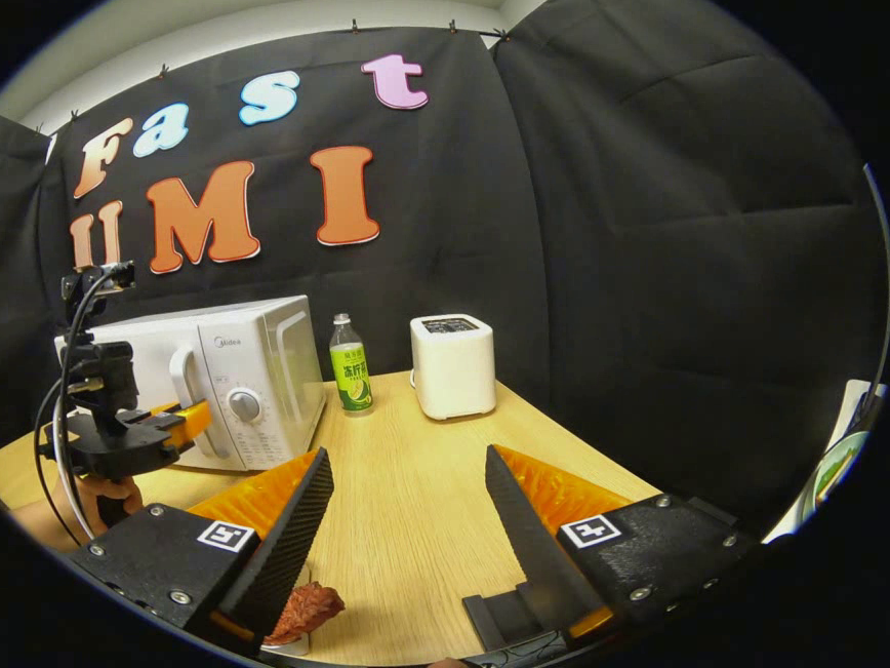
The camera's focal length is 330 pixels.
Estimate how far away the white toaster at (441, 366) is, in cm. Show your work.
True size: about 12.1 cm
Edges: (413, 367), (493, 365)
Size in pixels = sqrt((493 - 413)^2 + (367 - 365)^2) = 80 px
Distance from the camera = focal length * true size / size in pixels = 330 * 12.1 / 80 = 49.9 cm
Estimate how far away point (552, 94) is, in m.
0.651
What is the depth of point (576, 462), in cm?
29.6
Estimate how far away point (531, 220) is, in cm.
82.1
